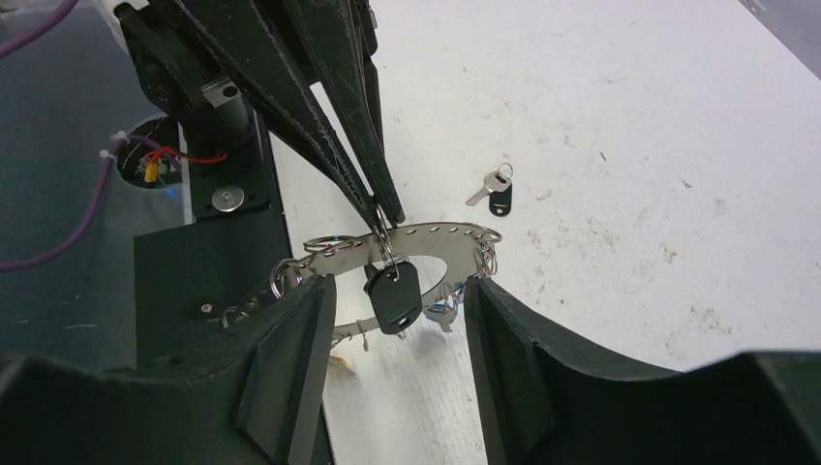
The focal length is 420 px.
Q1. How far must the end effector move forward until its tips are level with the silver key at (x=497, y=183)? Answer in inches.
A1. 9.2 in.

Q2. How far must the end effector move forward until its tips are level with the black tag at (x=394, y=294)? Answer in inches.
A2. 0.3 in.

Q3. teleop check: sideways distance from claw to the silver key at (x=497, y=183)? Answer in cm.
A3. 9.5 cm to the right.

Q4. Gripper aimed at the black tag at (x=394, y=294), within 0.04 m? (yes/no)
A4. Yes.

